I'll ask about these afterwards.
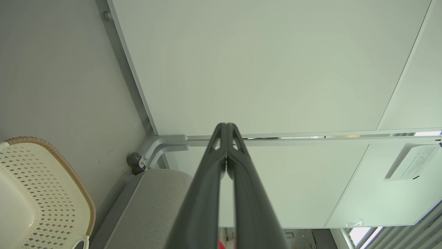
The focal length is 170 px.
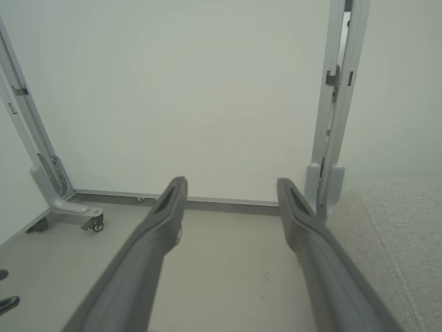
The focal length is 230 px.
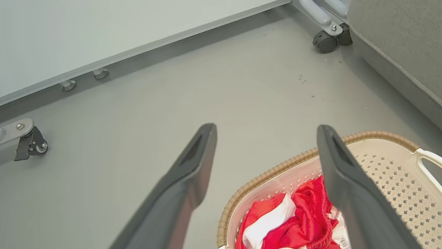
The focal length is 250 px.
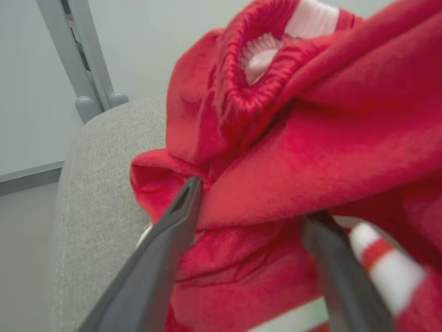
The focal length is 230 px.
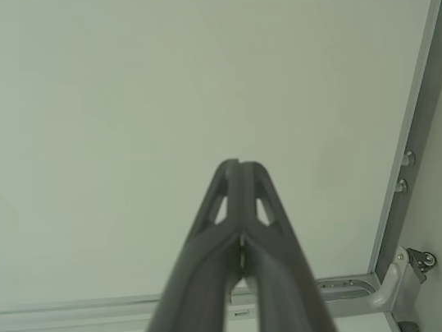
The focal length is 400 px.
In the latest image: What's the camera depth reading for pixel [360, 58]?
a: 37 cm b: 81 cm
b: 81 cm
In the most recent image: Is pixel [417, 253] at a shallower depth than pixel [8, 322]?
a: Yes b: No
a: Yes
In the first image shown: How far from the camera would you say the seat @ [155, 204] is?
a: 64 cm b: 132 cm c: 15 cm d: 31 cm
a: 64 cm
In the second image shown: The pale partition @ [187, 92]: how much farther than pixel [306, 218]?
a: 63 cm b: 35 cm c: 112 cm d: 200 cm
a: 63 cm
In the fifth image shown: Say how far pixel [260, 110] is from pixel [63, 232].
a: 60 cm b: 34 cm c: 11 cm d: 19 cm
a: 60 cm
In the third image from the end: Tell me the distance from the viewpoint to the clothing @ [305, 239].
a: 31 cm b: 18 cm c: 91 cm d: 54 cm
a: 31 cm
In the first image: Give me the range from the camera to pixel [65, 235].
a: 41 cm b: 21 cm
a: 41 cm
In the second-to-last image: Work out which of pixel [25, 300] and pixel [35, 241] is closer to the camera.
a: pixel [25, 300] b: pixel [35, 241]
a: pixel [25, 300]
